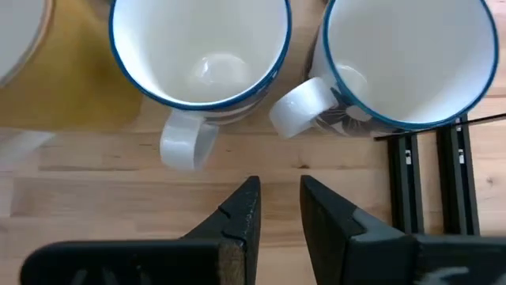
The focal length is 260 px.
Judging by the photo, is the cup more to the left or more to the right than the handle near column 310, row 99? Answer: Left.
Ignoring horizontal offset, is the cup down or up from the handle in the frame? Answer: Up.
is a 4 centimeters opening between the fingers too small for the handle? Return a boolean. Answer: False
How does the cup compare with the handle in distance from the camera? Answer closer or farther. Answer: Farther.
